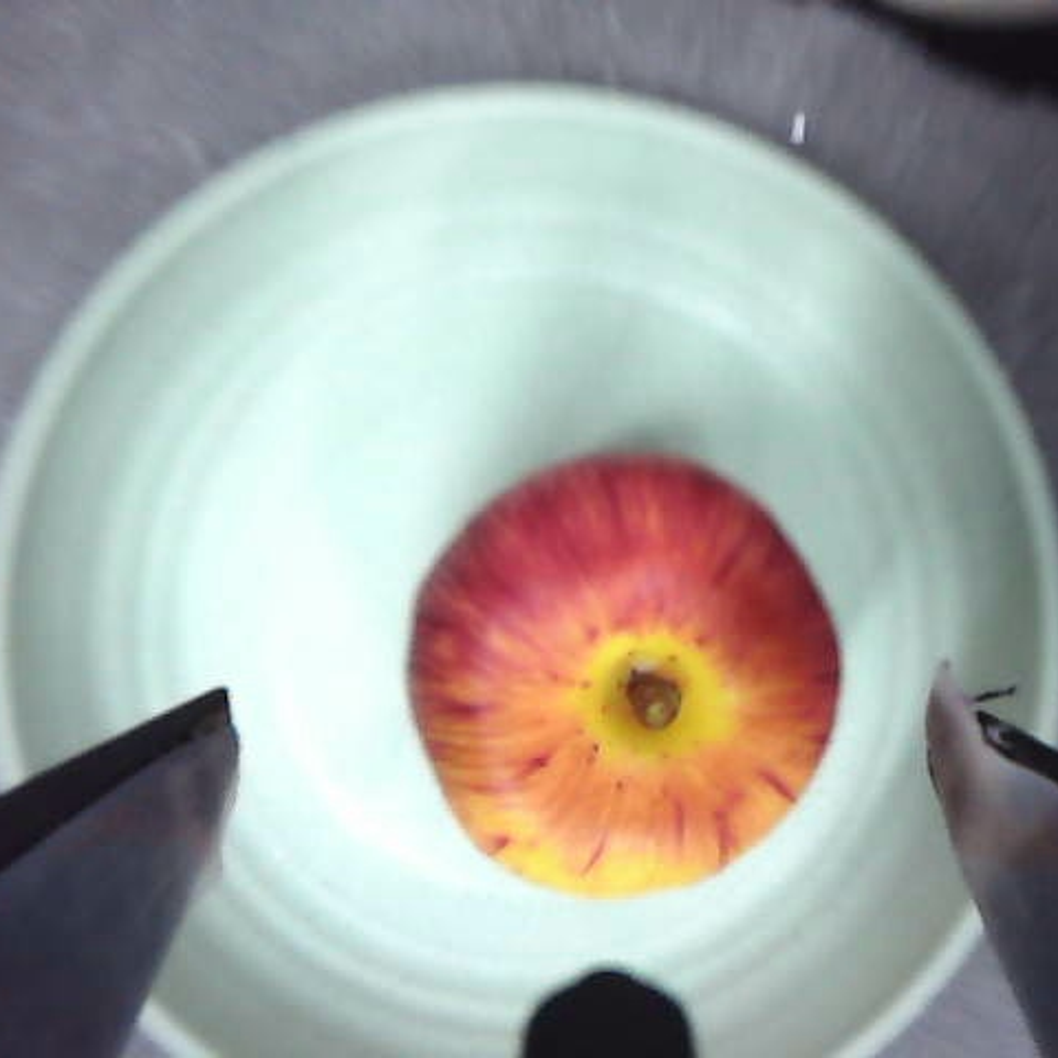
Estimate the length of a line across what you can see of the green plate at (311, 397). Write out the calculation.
Physical size: about 18.6 cm
Edge pixels: (522, 89), (522, 1017)
Size in the image = 1017 - 89 = 928 px
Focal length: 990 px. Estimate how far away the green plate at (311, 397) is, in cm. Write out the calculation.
Distance = focal length * physical size / size in the image = 990 * 18.6 / 928 = 19.8 cm
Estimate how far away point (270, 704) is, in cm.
20.8
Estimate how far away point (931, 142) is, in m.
0.216
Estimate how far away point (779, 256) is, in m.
0.201
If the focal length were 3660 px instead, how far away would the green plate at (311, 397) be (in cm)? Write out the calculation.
Distance = focal length * physical size / size in the image = 3660 * 18.6 / 928 = 73.4 cm
